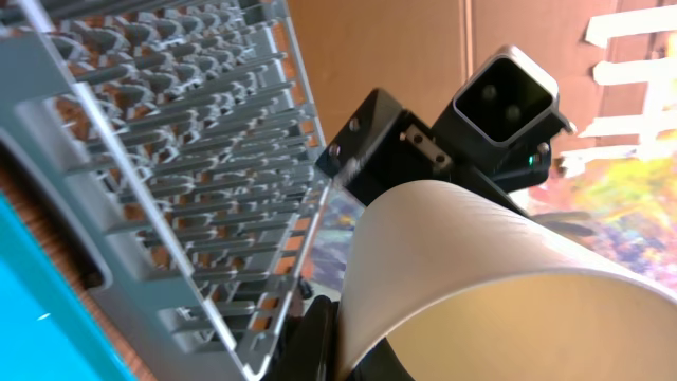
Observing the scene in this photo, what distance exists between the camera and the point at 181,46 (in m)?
0.439

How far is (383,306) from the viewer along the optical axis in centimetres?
6.9

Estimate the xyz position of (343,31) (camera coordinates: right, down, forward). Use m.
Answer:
(0.008, -0.389, 0.830)

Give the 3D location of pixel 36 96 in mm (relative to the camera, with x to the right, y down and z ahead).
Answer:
(-187, -58, 209)

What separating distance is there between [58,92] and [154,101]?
7.60 inches

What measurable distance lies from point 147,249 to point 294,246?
0.323 metres

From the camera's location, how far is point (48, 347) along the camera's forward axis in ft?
0.852

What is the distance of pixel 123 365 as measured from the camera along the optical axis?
30.3 centimetres

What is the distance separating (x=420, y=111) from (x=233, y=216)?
1.956 feet

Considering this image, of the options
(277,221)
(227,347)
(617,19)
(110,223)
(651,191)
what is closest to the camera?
(110,223)

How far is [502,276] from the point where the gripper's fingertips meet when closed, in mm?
48

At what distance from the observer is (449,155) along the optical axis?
22.3 cm

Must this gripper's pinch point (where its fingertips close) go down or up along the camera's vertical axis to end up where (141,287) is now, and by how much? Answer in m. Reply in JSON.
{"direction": "down", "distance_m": 0.047}

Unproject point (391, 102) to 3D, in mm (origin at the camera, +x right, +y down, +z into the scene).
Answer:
(31, -54, 208)

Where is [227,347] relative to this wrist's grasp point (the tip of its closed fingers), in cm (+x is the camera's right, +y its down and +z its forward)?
(-10.5, 11.3, 22.7)

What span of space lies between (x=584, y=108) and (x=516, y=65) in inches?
32.86

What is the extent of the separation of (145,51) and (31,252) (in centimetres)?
25.0

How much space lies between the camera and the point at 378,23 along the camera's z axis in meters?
0.810

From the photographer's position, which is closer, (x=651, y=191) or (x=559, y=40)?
(x=559, y=40)

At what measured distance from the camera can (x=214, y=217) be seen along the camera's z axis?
17.89 inches

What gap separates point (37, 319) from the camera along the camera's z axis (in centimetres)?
25.5

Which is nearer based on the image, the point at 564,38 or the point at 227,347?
the point at 227,347

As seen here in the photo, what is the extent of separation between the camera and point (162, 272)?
0.287 metres

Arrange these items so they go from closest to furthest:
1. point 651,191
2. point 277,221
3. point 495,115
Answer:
point 495,115
point 277,221
point 651,191

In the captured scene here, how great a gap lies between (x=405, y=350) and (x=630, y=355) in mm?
66

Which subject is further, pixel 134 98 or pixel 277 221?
pixel 277 221

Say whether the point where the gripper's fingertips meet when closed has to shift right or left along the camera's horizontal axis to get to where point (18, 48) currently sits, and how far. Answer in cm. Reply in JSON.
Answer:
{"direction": "left", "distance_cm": 18.3}
